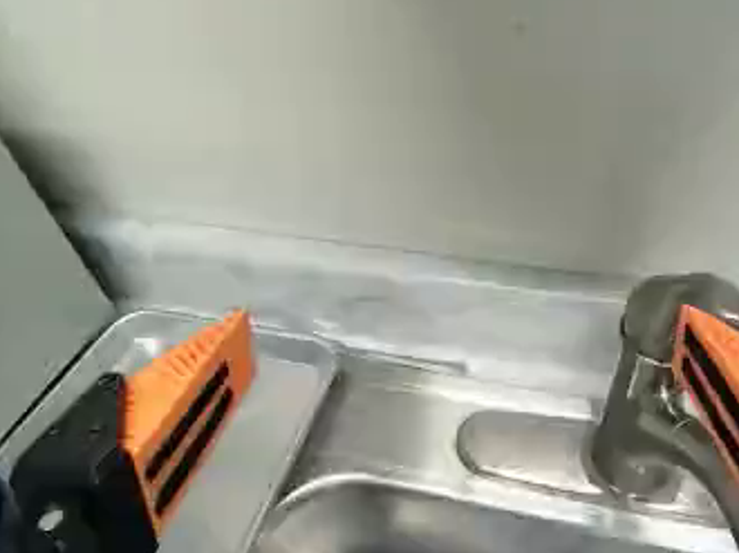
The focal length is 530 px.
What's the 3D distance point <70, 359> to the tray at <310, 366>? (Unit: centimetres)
About 21.0 cm, straight-line.
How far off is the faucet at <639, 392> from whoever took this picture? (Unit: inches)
Looks like 12.3 in.
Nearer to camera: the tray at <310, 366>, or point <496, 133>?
I'd say point <496, 133>.
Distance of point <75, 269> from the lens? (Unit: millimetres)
The depth is 520 mm.
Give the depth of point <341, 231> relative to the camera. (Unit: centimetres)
I'd estimate 48.7 cm.
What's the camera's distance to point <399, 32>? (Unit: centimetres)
33.3 cm from the camera.
